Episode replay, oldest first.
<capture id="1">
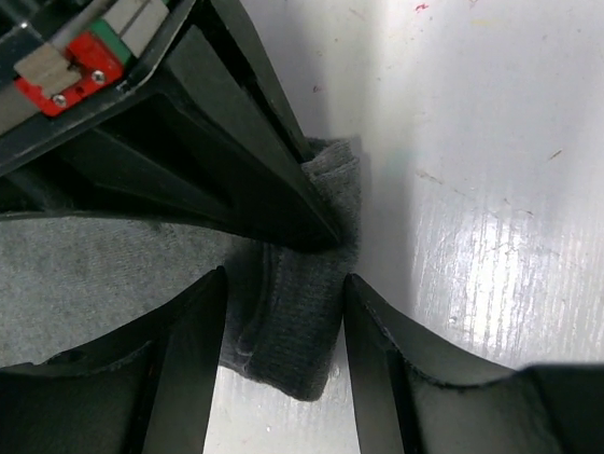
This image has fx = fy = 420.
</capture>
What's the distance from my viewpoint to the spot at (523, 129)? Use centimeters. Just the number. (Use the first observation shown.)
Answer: 13.7
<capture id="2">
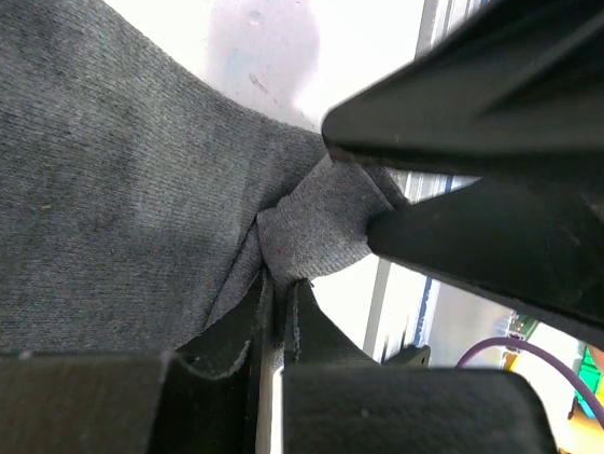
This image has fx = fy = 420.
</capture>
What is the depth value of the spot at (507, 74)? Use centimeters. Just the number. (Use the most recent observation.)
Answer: 8.4
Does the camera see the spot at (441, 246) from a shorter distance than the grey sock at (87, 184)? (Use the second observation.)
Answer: No.
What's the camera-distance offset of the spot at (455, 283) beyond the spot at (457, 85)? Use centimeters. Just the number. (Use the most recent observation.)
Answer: 3.2
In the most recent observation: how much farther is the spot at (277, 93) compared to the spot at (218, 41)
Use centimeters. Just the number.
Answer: 2.4
